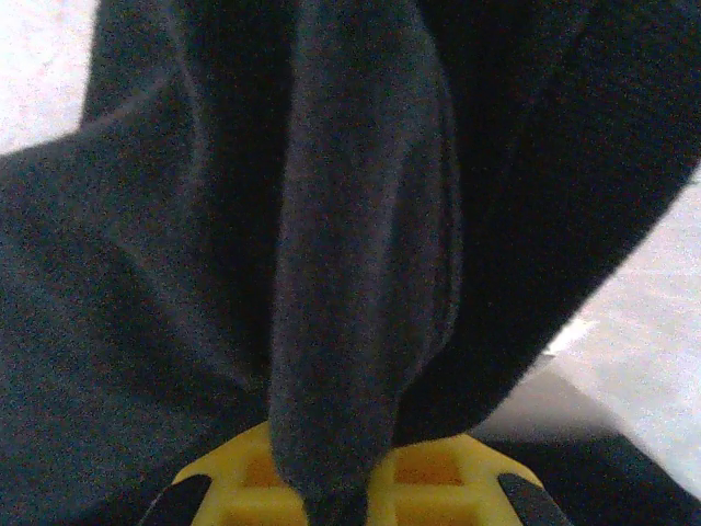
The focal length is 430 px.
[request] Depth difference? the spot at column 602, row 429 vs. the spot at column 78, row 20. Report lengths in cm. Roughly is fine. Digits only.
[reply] 2
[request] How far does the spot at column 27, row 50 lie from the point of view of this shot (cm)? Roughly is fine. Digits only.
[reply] 9
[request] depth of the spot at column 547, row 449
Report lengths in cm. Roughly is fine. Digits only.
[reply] 11
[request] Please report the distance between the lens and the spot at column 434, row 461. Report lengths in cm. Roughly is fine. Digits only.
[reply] 7
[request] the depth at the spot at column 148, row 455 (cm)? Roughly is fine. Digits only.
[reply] 11
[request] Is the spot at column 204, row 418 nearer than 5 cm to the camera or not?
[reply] no
